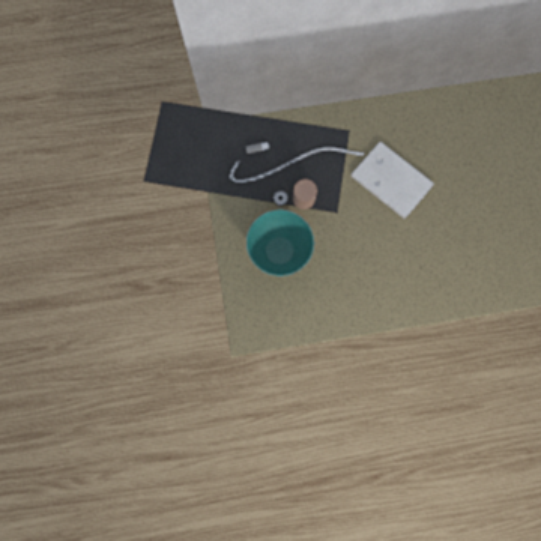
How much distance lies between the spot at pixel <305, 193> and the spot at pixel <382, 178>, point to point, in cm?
19.8
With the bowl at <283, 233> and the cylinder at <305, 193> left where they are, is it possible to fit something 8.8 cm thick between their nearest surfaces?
no
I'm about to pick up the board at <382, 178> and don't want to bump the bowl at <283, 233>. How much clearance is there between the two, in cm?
18.7
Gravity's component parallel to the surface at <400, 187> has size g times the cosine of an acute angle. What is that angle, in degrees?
90
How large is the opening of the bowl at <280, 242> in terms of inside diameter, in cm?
14.1
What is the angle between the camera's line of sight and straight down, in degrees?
11
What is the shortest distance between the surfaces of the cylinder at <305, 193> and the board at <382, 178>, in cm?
10.1
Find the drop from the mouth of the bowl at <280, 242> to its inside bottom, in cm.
7.6
